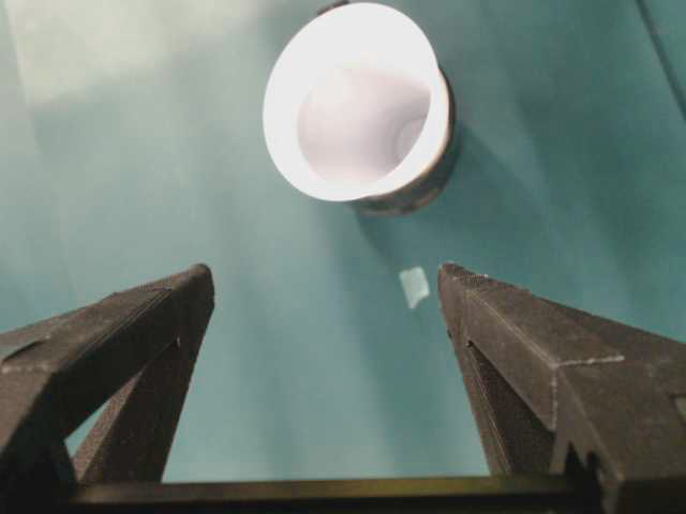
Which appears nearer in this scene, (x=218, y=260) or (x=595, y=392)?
(x=595, y=392)

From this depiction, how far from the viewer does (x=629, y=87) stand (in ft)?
1.108

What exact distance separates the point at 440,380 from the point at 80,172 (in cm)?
23.1

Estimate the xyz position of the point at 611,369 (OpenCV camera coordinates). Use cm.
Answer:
(3.4, 1.3, 8.6)

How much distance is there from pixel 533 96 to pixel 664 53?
0.210ft

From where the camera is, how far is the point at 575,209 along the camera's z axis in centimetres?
33.8

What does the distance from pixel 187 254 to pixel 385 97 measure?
136 millimetres

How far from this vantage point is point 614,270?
1.087 feet

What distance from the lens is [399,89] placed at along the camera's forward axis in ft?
1.077

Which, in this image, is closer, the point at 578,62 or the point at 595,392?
the point at 595,392

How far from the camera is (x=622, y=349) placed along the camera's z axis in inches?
3.62

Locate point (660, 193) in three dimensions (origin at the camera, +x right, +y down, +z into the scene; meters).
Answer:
(0.153, -0.035, 0.330)

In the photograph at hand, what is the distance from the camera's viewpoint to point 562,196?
0.340 m

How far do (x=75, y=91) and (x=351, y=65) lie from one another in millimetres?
183

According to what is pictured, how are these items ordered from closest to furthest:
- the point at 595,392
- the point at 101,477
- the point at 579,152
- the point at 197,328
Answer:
1. the point at 595,392
2. the point at 101,477
3. the point at 197,328
4. the point at 579,152

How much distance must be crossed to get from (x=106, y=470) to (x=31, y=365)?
0.033 meters

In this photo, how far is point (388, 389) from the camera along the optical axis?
349 millimetres

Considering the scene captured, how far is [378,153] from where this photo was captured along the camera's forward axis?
1.151ft

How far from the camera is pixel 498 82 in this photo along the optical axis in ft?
1.152

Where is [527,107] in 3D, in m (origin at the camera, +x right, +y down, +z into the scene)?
(0.094, -0.080, 0.347)

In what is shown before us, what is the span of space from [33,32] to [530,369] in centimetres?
40.6

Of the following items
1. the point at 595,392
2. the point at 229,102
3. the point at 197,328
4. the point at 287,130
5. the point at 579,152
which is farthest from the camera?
the point at 229,102

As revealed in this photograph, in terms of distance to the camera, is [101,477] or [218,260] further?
[218,260]
